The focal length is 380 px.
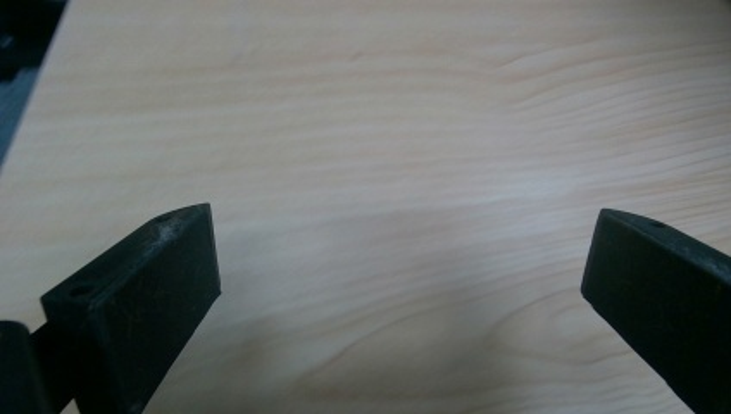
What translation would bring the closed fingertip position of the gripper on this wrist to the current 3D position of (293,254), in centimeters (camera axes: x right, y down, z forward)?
(-3.3, 0.8, 0.9)

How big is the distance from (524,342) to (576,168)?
76 millimetres

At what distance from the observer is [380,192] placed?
0.448 feet

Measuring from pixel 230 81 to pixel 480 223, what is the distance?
11.9cm

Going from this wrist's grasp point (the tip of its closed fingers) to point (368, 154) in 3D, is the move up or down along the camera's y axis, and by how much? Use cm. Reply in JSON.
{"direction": "up", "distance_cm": 2.8}

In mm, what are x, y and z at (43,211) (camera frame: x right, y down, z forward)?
(-109, 1, 125)

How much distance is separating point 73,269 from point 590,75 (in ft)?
0.736

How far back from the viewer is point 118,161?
5.42 inches

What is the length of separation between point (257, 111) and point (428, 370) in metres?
0.116

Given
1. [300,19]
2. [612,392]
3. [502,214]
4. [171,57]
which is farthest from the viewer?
[300,19]

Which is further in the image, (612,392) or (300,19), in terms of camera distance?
(300,19)

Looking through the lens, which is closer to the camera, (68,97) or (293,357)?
(293,357)

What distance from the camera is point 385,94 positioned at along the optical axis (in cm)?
16.3

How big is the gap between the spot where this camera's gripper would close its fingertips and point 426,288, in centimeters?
2.2

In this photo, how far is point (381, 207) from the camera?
0.133 metres

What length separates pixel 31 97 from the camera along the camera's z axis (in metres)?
0.150

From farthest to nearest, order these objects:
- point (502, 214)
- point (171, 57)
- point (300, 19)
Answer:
point (300, 19)
point (171, 57)
point (502, 214)

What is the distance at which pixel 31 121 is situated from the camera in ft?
0.473

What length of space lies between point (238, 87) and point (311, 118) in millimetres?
36

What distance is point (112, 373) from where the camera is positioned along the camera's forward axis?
2.17 inches

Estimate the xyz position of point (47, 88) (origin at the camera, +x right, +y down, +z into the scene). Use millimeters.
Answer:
(-132, -49, 154)

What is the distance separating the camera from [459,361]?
10.8 cm

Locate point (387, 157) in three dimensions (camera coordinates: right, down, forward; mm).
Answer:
(8, -19, 145)

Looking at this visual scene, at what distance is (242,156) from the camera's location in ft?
0.465

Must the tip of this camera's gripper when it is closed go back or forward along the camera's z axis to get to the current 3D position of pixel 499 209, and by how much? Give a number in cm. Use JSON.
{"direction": "forward", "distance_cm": 2.2}

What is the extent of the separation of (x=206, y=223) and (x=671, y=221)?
6.24 inches

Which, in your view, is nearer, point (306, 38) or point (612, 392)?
point (612, 392)
